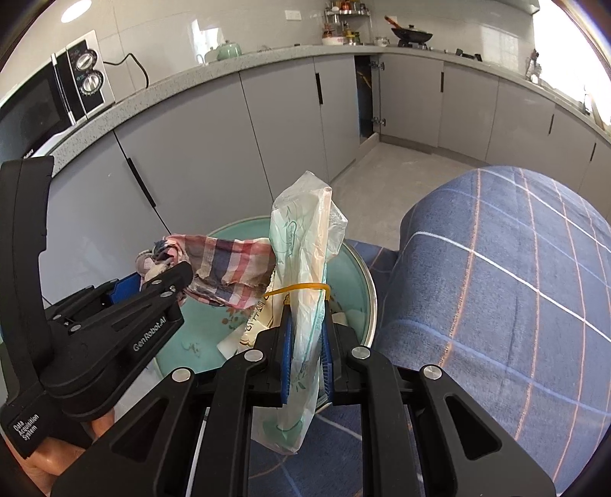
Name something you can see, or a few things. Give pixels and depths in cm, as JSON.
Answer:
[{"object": "cloth", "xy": [229, 268], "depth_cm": 18.3}, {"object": "blue checked tablecloth", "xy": [497, 287], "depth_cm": 14.8}, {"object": "plastic bag", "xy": [306, 268], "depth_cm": 10.7}]

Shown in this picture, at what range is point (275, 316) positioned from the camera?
12.3cm

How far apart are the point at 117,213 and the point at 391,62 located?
67.38 inches

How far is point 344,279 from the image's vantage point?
231 millimetres

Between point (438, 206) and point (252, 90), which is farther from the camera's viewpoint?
point (252, 90)

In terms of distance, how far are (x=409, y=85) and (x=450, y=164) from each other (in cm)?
63.1

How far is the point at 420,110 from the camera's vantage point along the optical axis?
127.2cm

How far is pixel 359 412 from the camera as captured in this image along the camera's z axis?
0.420 ft

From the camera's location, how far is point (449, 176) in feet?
4.240

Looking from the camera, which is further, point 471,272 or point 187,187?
point 187,187

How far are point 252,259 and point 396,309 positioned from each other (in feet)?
0.391

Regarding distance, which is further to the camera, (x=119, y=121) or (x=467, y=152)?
(x=467, y=152)

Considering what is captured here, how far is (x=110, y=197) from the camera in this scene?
399 millimetres

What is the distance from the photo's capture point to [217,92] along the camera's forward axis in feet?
1.678

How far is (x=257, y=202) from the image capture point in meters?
0.837

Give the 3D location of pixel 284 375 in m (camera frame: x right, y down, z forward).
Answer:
(-0.006, 0.040, 0.069)

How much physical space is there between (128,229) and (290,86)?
710 mm

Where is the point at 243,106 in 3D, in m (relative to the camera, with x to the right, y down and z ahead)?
(-0.177, -0.437, 0.603)
